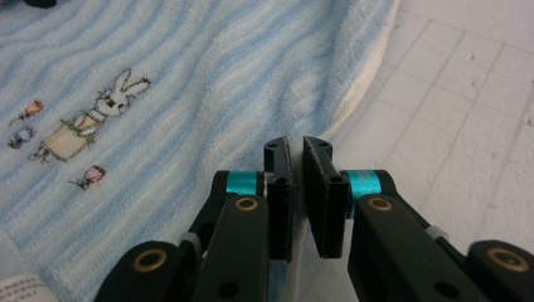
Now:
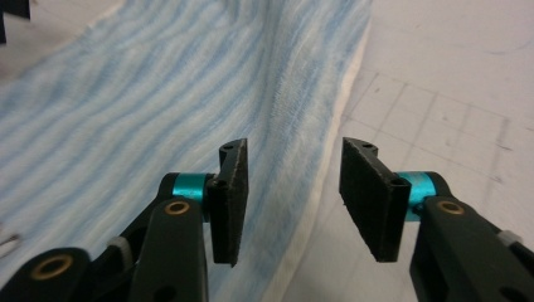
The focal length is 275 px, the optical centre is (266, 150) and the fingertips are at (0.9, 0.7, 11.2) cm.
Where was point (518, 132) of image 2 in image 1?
out of view
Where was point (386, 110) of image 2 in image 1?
[405, 47]
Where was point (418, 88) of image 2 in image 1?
[444, 25]
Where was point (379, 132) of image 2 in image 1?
[396, 70]
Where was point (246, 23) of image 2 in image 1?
out of view
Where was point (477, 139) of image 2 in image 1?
[509, 80]
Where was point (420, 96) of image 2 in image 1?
[445, 33]
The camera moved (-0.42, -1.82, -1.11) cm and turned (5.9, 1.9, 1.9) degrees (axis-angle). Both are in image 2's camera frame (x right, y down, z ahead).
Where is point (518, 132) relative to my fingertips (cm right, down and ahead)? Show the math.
Same point in image 1: out of view, so can't triangulate
Depth by eye: about 15.1 cm
Right of the camera: about 14.0 cm
Down from the camera: about -1.0 cm
From the fingertips = (right, down, depth) - fingertips = (14.0, -1.0, 15.1) - (0.9, 0.7, 11.2) = (13.1, -1.7, 3.9) cm
Between the fingers? no
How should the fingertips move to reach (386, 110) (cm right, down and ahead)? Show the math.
Same point in image 1: (405, 47)
Lens distortion: small
Corrected for the turn = (405, 47) rotated by (-5.9, -1.9, -1.9) degrees = (387, 75)
Disparity in y = 75 - 110 = -35 px
Pixels from centre = 75 - 150 = -75 px
Depth = (focal length * move down - pixels from centre * move ahead) / disparity = (275 * (-1.82) - (-75) * (-1.11)) / (-35) = (-500.5 - 83.25) / (-35) = -583.75 / (-35) = 16.7 cm
Right of the camera = (x - centre x) * depth / focal length = (386 - 266) * 16.7 / 275 = 7.3 cm
Down from the camera = (y - centre y) * depth / focal length = (110 - 150) * 16.7 / 275 = -2.4 cm
From the fingertips = (right, down, depth) - fingertips = (7.3, -2.4, 16.7) - (0.9, 0.7, 11.2) = (6.4, -3.1, 5.5) cm
Between the fingers? no
